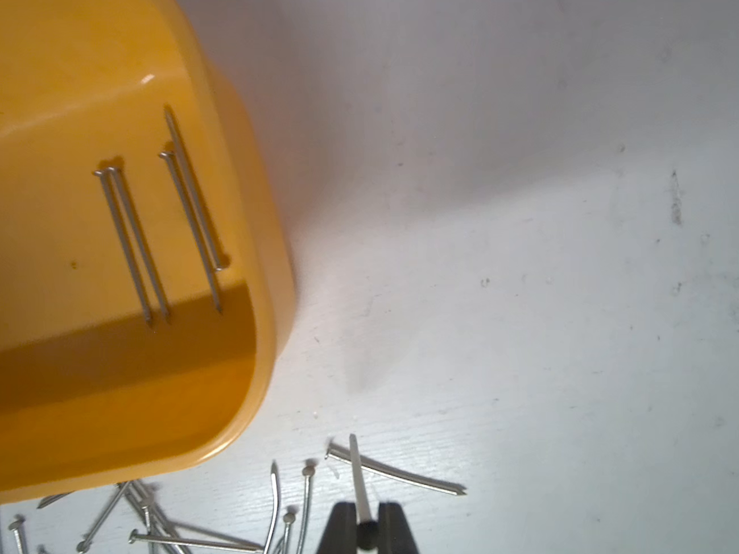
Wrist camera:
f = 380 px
Tell me the end-effector-frame translation to the nail seen at 16,524. Roughly is fine. Answer: left: 21 cm, then down: 13 cm, then forward: 9 cm
